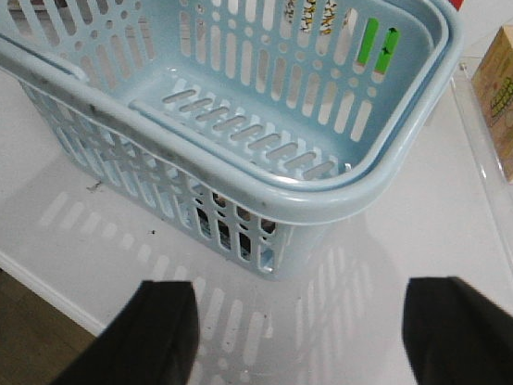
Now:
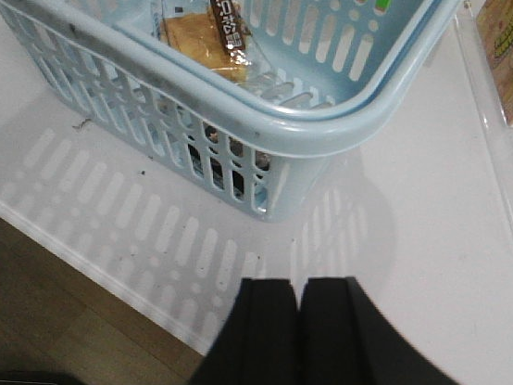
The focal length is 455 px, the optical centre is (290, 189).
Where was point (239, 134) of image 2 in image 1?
[246, 204]
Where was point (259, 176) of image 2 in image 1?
[265, 238]
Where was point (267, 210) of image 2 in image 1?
[272, 269]
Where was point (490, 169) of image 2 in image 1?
[492, 224]
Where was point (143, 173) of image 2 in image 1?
[152, 232]
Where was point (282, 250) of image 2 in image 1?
[288, 309]
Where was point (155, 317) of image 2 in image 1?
hidden
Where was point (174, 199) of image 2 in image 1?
[182, 259]
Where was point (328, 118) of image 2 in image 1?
[331, 188]
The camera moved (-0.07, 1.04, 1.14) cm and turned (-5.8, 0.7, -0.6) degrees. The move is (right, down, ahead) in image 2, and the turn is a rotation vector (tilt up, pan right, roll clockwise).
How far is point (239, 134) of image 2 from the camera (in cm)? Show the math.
Same point in image 1: (246, 204)
Lens distortion: small
With the camera's turn undone = (246, 204) rotated by (5.8, -0.7, 0.6) degrees = (240, 157)
Shift in y = 157 - 134 = 23 px
Pixels from centre = 157 - 189 = -32 px
Depth = (focal length * move down - pixels from centre * move ahead) / shift = (455 * 1.04 - (-32) * 1.14) / 23 = (473.2 - (-36.48)) / 23 = 509.68 / 23 = 22.2 cm
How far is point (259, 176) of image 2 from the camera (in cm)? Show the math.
Same point in image 1: (265, 238)
Lens distortion: small
With the camera's turn undone = (265, 238) rotated by (5.8, -0.7, 0.6) degrees = (259, 191)
Shift in y = 191 - 176 = 15 px
Pixels from centre = 191 - 189 = 2 px
Depth = (focal length * move down - pixels from centre * move ahead) / shift = (455 * 1.04 - 2 * 1.14) / 15 = (473.2 - 2.28) / 15 = 470.92 / 15 = 31.4 cm
